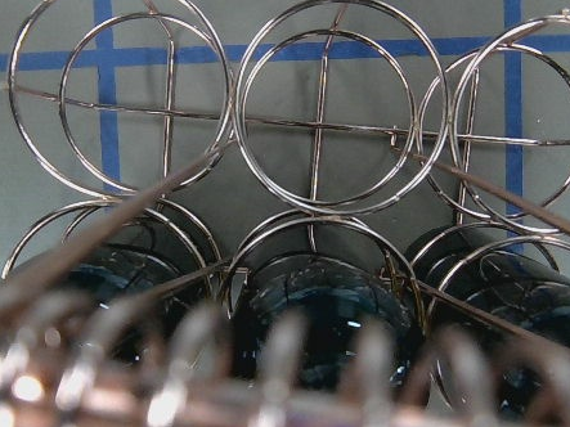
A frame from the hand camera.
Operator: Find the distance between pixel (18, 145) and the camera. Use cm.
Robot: 34.7
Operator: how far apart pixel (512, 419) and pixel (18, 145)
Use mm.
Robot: 297
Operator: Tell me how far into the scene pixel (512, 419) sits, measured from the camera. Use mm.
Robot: 182
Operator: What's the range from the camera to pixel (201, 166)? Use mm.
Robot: 342
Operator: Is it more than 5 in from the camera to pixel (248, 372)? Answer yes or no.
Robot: Yes.
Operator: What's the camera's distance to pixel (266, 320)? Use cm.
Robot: 19.0
